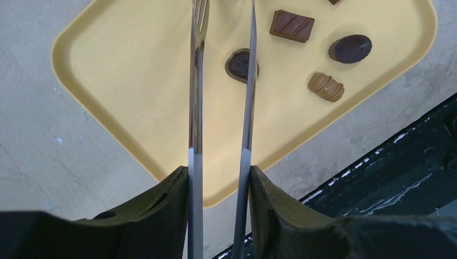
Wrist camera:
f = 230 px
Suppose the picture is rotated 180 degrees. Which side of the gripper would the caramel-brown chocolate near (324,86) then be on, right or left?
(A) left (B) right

A

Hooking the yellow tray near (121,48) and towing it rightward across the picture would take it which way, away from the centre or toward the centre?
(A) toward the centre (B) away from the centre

A

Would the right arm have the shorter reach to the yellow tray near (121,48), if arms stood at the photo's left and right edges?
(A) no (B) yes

A

